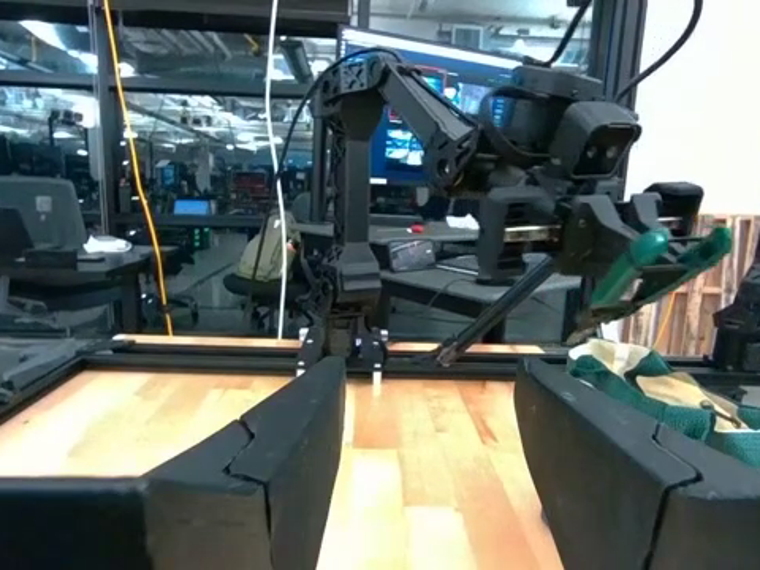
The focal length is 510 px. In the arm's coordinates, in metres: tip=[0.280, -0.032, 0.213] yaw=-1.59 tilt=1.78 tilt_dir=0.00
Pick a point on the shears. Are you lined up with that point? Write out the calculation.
Shears: at (654, 254)
Going straight down, the gripper lands: below the picture
Gap right in the picture: about 0.160 m
Gap up in the picture: about 0.218 m
Picture right, in the arm's axes = (cos(yaw), sin(yaw)) = (cos(-1.59), sin(-1.59)) = (-0.019, -1.000)
Picture up, in the arm's axes = (-sin(yaw), cos(yaw)) = (1.000, -0.019)
Move = gap right * picture right + gap up * picture up = 0.160 * (-0.019, -1.000) + 0.218 * (1.000, -0.019) = (0.215, -0.164) m
New position = tip + move = (0.280, -0.032) + (0.215, -0.164) = (0.495, -0.196) m
Distance to move = sqrt(0.215^2 + (-0.164)^2) = 0.270 m
Lined up (within 0.02 m)? 0.270 >= 0.02, so no
